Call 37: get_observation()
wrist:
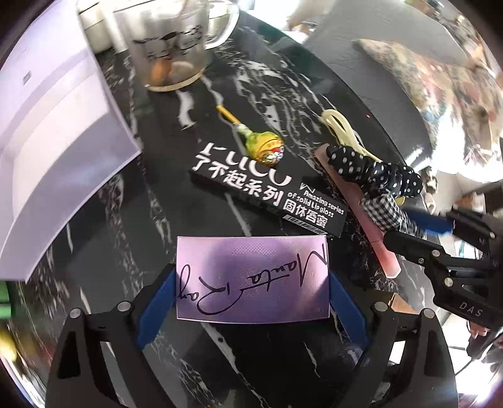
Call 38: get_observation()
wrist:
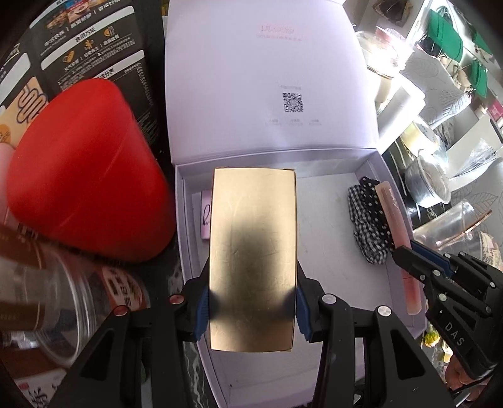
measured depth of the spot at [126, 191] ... 94 millimetres
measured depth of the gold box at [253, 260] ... 92 millimetres
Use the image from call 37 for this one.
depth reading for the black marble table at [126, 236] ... 126 millimetres
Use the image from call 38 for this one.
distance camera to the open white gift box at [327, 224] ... 204 millimetres
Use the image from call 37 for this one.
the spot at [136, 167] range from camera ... 139 millimetres
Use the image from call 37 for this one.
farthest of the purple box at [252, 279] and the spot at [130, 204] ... the spot at [130, 204]
